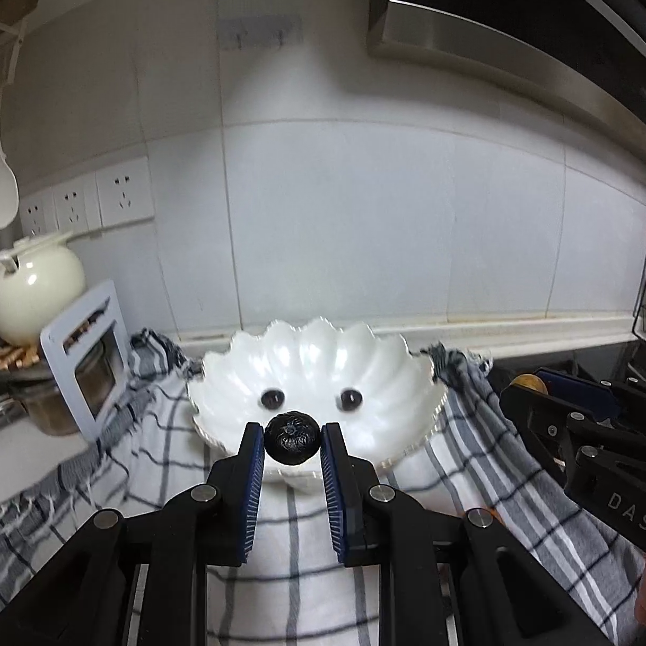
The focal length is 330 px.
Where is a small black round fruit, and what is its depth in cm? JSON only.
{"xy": [290, 437], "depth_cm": 11.8}
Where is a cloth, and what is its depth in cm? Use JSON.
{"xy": [294, 614], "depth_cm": 19.1}
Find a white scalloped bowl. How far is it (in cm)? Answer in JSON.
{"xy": [317, 360], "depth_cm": 46.9}
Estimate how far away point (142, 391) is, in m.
0.420
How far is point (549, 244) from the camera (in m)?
0.442
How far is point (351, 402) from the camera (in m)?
0.386
